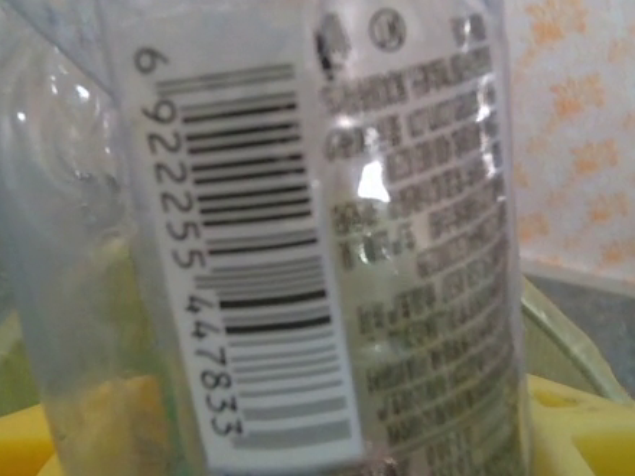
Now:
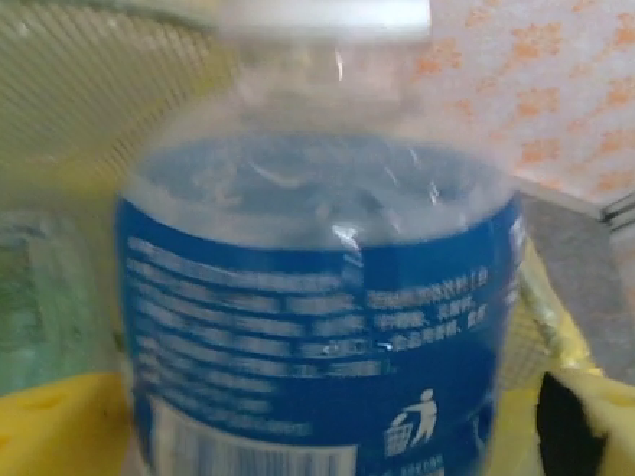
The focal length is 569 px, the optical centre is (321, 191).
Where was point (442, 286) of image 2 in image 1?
moved
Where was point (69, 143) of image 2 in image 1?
hidden
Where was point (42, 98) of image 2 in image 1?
hidden
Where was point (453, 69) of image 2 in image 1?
[522, 188]
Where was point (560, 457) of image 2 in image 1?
on the gripper
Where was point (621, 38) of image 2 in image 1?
out of view
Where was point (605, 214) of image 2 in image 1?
out of view
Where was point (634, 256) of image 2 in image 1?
out of view
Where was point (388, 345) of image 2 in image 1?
moved
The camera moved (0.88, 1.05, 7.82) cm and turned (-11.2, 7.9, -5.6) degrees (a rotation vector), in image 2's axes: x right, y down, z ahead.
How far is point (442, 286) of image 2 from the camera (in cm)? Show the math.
Same point in image 1: it moved, so can't triangulate
Estimated depth ≈ 6.0 cm
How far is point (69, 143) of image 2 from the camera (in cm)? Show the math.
Same point in image 1: hidden, so can't triangulate
Estimated depth ≈ 18.4 cm
